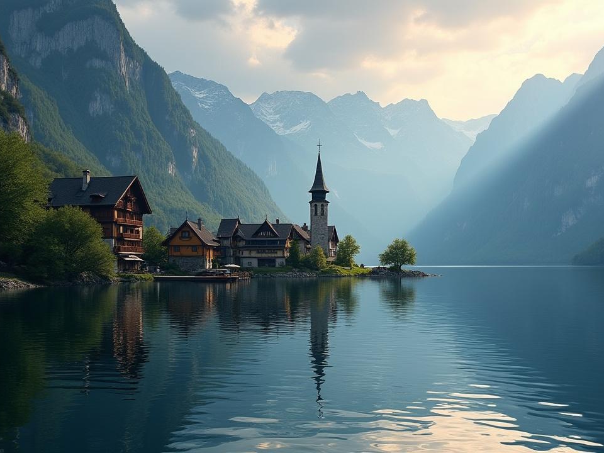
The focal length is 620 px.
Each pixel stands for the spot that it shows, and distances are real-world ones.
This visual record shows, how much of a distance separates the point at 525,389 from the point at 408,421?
7.18 meters

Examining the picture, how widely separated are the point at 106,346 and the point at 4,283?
5463 cm

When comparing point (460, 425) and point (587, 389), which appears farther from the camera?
point (587, 389)

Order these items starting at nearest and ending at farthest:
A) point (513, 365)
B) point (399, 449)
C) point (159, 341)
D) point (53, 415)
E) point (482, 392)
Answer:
point (399, 449) → point (53, 415) → point (482, 392) → point (513, 365) → point (159, 341)

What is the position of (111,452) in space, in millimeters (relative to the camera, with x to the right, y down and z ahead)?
(-5158, 6150, 17298)

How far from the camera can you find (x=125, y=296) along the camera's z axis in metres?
72.0

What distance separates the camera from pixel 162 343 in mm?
36092

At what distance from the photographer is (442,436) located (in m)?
18.6

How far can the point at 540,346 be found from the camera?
36.4 m

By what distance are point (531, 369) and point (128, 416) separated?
61.8ft

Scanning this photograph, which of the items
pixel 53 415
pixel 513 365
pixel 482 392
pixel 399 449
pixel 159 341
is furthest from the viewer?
pixel 159 341

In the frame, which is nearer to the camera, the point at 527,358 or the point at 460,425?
the point at 460,425

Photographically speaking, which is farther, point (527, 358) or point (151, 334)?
point (151, 334)

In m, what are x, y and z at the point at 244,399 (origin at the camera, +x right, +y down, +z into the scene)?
(-2.10, 6.36, 23.06)

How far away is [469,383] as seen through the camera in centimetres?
2625

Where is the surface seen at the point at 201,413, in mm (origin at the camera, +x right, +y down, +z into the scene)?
(-3363, 6281, 21251)

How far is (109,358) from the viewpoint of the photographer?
1219 inches

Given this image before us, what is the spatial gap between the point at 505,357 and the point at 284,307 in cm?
3072

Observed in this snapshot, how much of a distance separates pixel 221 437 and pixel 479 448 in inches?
293

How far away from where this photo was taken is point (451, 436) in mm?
18636

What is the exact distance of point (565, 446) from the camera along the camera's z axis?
17.7 m

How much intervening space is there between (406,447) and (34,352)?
864 inches

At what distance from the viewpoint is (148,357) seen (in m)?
31.2
